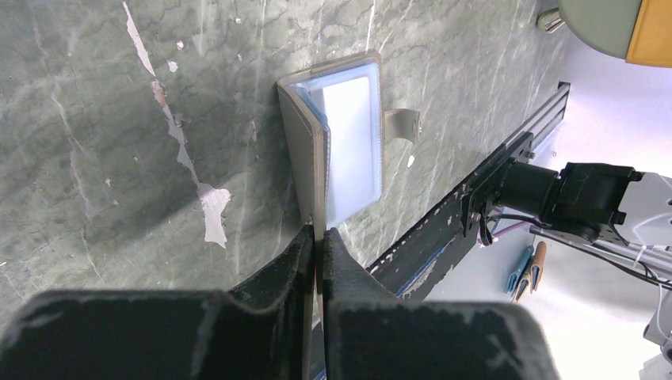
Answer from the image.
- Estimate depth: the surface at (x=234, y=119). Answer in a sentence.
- Its depth is about 164 millimeters.
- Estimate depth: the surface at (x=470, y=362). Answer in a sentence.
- Its depth is about 30 millimeters.
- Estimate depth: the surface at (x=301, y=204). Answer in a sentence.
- Its depth is about 202 millimeters.
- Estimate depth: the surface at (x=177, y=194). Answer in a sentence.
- Its depth is about 155 millimeters.
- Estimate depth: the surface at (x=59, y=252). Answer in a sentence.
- Its depth is about 129 millimeters.
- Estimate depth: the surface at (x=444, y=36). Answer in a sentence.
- Its depth is about 271 millimeters.
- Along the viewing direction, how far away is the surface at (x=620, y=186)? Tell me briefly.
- 352 millimeters, roughly.
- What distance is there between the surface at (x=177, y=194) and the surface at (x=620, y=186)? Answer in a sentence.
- That's roughly 418 millimeters.
